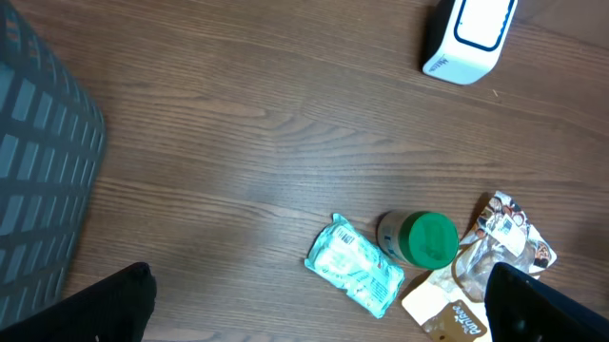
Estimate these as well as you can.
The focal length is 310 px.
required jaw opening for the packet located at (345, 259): 68 mm
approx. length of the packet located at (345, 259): 122 mm
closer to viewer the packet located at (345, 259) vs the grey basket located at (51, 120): The grey basket
